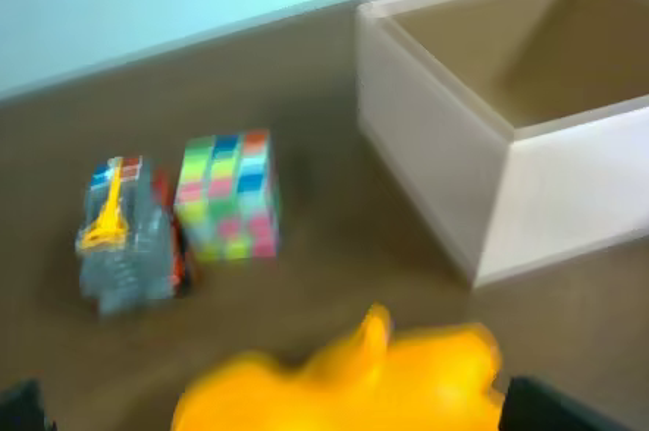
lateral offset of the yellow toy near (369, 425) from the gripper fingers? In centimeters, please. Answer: 3.6 cm right.
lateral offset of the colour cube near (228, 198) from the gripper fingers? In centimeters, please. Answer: 3.1 cm left.
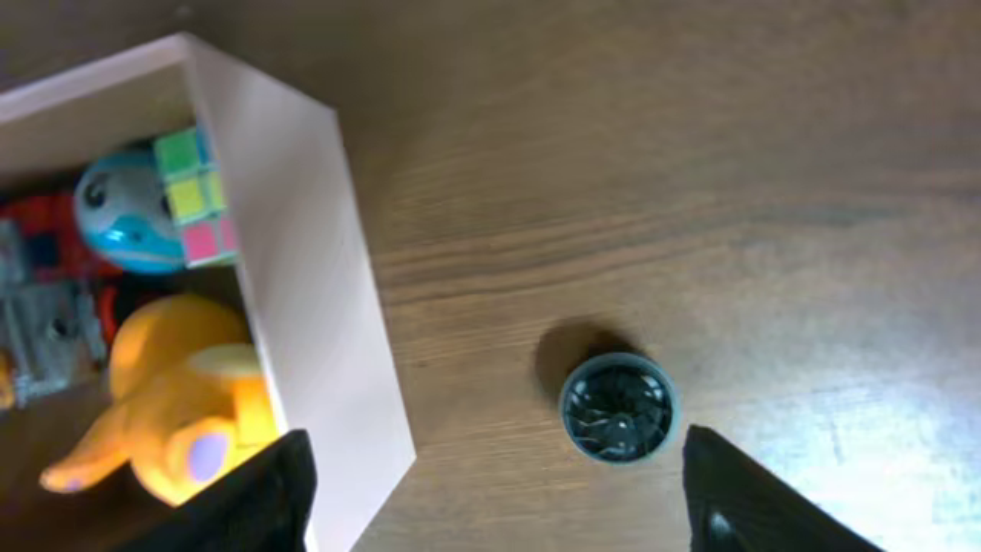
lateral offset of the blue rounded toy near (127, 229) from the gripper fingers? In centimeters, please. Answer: 15.5 cm left.
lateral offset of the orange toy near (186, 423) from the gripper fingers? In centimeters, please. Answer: 10.1 cm left.
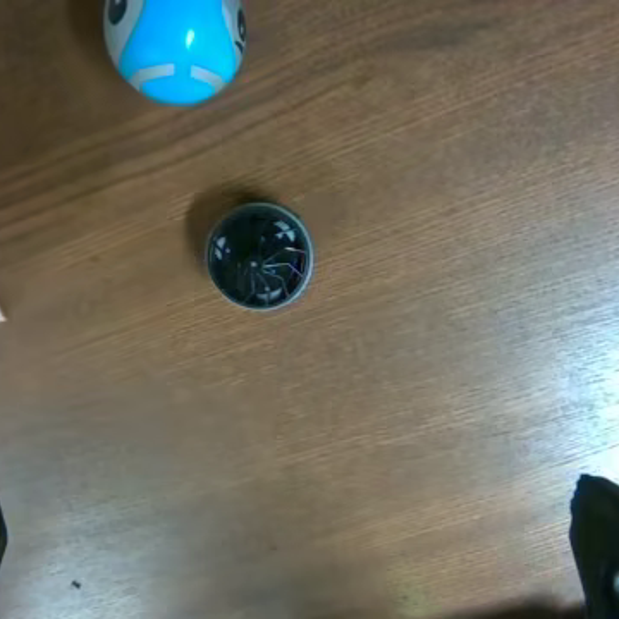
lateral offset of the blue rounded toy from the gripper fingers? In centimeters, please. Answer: 3.9 cm left.
